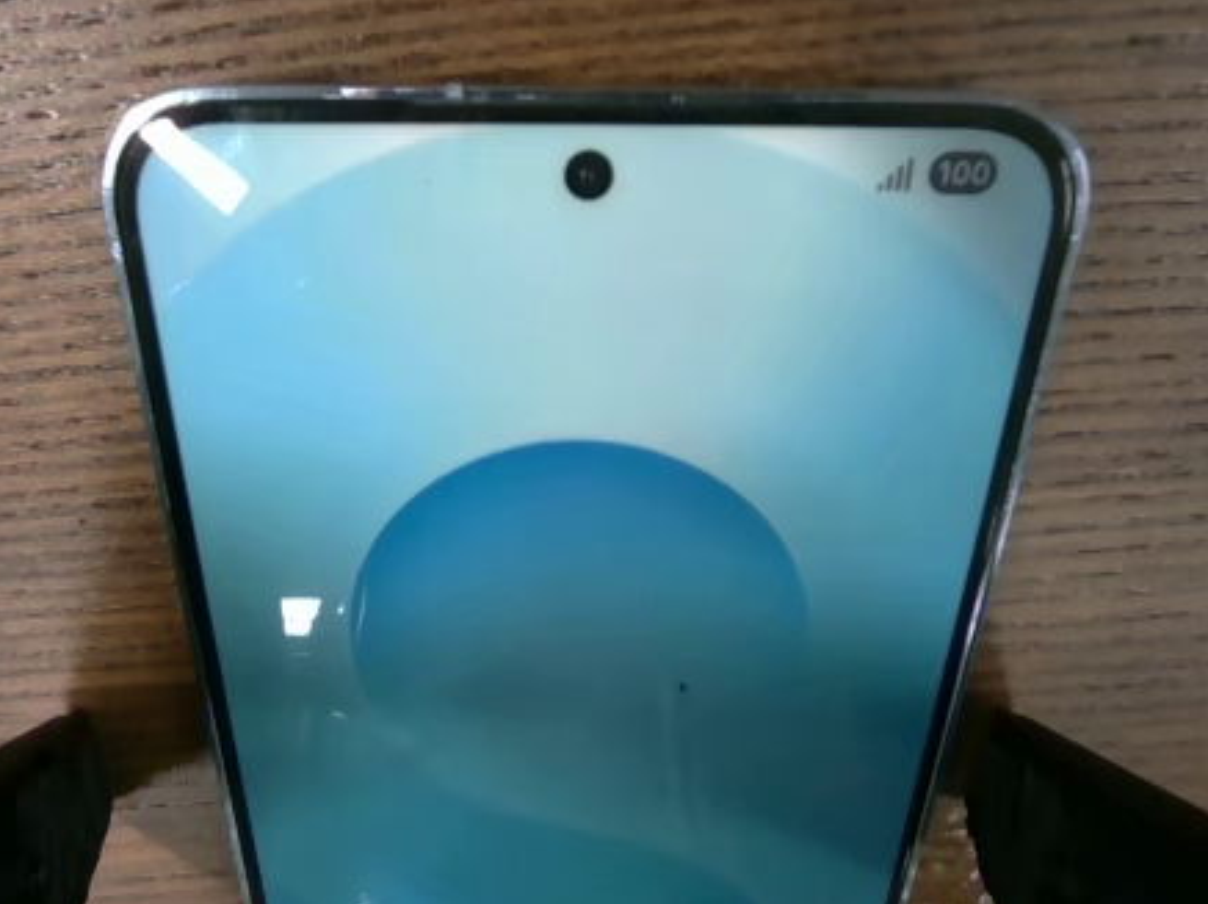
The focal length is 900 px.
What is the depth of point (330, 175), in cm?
6.9
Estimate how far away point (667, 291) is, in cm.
7.2
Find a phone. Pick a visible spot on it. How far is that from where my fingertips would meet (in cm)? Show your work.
Where the fingertips would meet: at (539, 762), depth ~ 9.5 cm
Phone: at (592, 346), depth ~ 7.4 cm
Ahead = object depth - fingertip depth = 7.4 - 9.5 = -2.1 cm
Right of the fingertips ~ 0.5 cm
Down from the fingertips ~ -4.2 cm
Total distance = sqrt(ahead**2 + right**2 + down**2) = sqrt((-2.1)**2 + 0.5**2 + (-4.2)**2) = 4.7 cm
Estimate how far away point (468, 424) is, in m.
0.08
